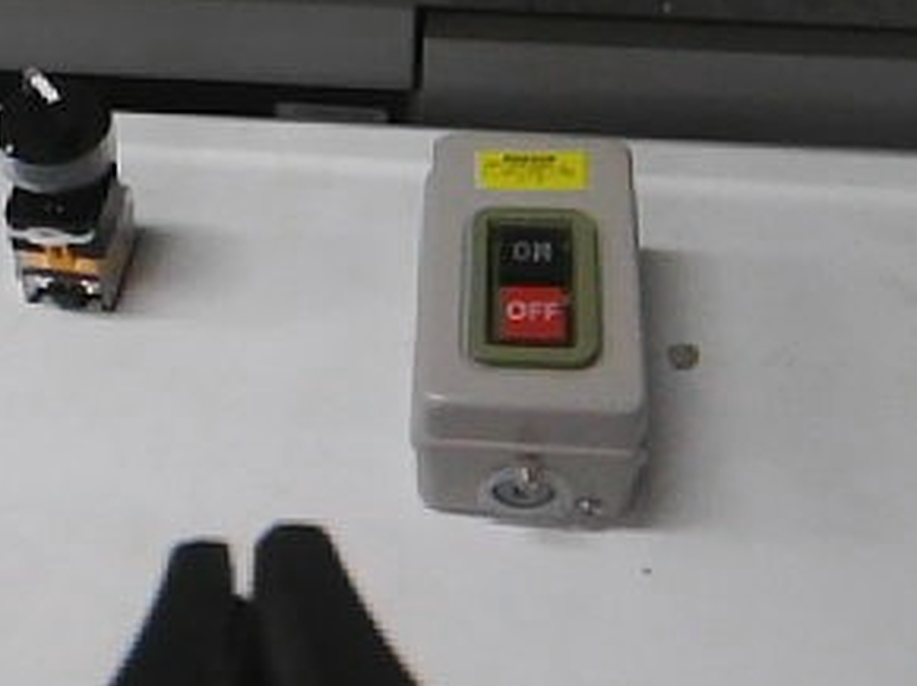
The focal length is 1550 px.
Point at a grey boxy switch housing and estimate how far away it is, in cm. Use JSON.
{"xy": [532, 361], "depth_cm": 38.7}
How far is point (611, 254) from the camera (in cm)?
41.2
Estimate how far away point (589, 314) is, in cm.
39.6
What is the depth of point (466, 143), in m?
0.446
